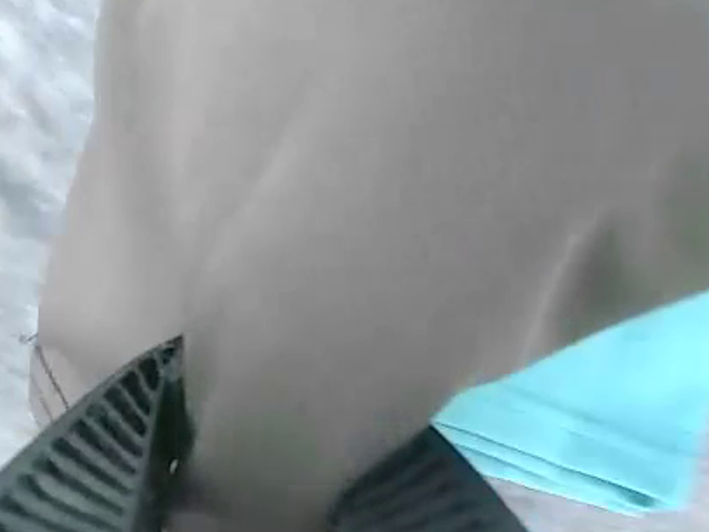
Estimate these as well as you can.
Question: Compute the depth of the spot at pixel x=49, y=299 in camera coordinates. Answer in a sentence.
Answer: The camera sees the spot at pixel x=49, y=299 at a depth of 25.2 cm.

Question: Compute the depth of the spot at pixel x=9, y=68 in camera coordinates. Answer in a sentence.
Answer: The camera sees the spot at pixel x=9, y=68 at a depth of 23.9 cm.

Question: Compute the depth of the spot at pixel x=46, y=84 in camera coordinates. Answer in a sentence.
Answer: The camera sees the spot at pixel x=46, y=84 at a depth of 24.2 cm.

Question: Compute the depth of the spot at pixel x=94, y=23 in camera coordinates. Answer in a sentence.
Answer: The camera sees the spot at pixel x=94, y=23 at a depth of 24.0 cm.

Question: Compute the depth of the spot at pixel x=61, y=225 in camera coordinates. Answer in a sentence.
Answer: The camera sees the spot at pixel x=61, y=225 at a depth of 25.0 cm.

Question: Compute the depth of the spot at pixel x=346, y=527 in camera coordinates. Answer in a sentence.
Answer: The camera sees the spot at pixel x=346, y=527 at a depth of 10.5 cm.

